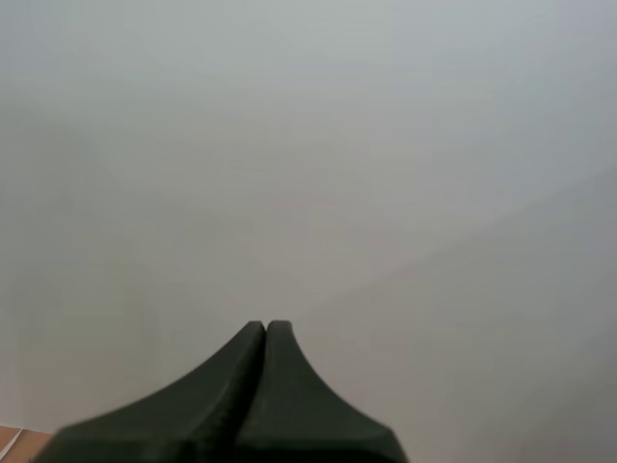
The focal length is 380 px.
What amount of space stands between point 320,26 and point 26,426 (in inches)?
28.12

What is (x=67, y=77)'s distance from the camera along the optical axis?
1.075 feet

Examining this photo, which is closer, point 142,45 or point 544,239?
point 142,45

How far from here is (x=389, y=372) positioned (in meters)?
0.444

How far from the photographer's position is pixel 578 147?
0.309 meters

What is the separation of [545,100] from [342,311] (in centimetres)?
27.0

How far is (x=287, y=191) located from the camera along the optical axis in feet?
1.161

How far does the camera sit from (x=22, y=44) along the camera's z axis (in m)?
0.320

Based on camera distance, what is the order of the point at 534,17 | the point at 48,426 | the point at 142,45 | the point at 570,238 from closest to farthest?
the point at 534,17 → the point at 142,45 → the point at 570,238 → the point at 48,426

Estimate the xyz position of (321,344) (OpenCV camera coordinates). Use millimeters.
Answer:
(12, 128, 436)

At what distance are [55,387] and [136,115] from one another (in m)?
0.436

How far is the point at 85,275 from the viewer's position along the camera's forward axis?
1.409ft

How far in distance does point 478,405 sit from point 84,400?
542 millimetres

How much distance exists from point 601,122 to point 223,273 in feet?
1.217

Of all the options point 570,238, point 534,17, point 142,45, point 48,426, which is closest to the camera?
point 534,17

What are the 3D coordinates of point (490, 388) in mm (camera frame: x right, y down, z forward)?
(211, 180, 436)

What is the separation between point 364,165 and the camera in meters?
0.335

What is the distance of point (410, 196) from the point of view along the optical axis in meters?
0.344

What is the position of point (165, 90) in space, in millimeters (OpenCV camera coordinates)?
(-127, -126, 323)

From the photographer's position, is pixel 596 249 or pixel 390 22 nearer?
pixel 390 22

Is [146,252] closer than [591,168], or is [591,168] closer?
[591,168]

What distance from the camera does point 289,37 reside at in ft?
0.965

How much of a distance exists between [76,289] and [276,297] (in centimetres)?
24.3
